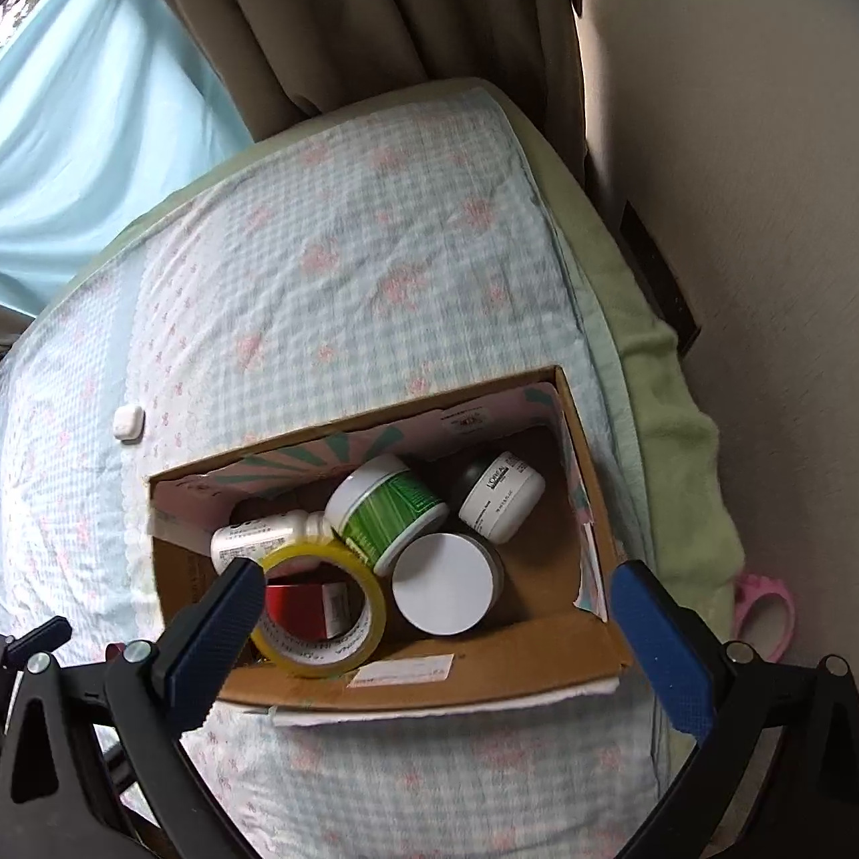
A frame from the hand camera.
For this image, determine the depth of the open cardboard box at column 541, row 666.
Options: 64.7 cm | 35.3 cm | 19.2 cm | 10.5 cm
19.2 cm
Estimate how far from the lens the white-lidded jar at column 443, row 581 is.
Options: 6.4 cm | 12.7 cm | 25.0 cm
25.0 cm
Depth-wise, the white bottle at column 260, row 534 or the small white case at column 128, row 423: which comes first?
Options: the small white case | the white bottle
the white bottle
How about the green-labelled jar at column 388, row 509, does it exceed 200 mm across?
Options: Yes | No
No
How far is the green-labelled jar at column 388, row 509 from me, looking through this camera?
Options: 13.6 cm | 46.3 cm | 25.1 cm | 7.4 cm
25.1 cm
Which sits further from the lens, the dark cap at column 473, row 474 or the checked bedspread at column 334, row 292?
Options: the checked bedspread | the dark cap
the checked bedspread
